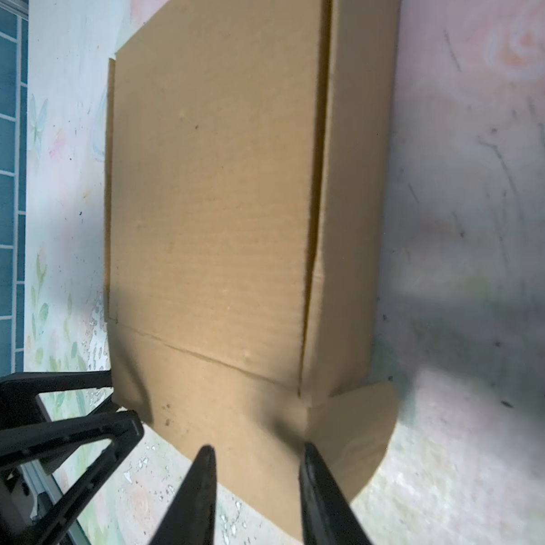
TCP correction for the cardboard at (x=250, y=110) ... Right 0.1 centimeters, up 9.0 centimeters
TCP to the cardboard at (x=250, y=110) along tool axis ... 6.0 centimeters
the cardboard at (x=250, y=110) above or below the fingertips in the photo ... Above
